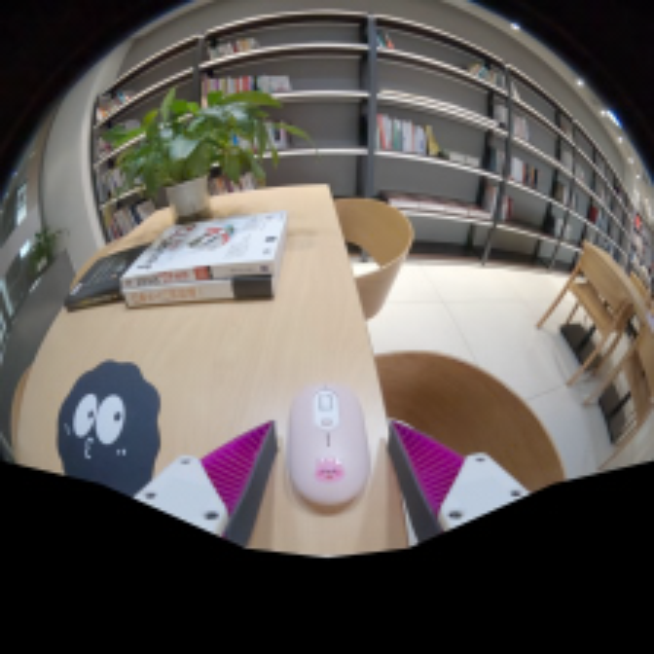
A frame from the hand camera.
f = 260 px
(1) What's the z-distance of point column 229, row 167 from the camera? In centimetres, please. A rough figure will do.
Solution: Point column 229, row 167 sits about 40 centimetres away.
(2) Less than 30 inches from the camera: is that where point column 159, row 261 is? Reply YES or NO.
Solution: YES
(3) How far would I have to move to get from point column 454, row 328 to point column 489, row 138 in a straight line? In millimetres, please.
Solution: I'd say 1717 millimetres.
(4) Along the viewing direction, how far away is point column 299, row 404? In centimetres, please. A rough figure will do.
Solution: I'd estimate 20 centimetres.
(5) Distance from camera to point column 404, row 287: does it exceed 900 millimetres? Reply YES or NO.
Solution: YES
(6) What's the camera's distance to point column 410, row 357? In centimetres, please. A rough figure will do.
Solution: The depth is 31 centimetres.
